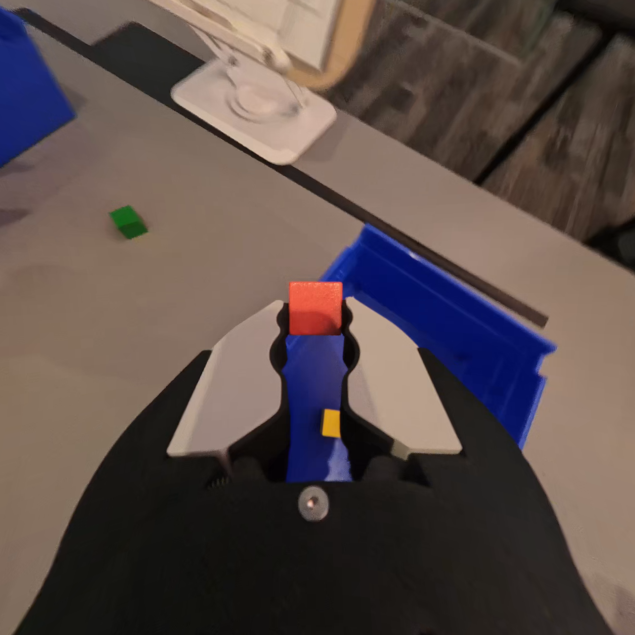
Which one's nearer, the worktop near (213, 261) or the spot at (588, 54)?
Should be the worktop near (213, 261).
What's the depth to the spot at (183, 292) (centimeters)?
The depth is 32.6 cm.
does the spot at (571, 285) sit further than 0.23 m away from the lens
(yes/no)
yes
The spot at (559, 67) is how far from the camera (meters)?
1.870 m or so.
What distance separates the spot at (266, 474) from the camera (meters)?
Depth: 0.271 m.
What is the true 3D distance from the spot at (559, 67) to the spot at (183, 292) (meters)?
2.970 m or so.
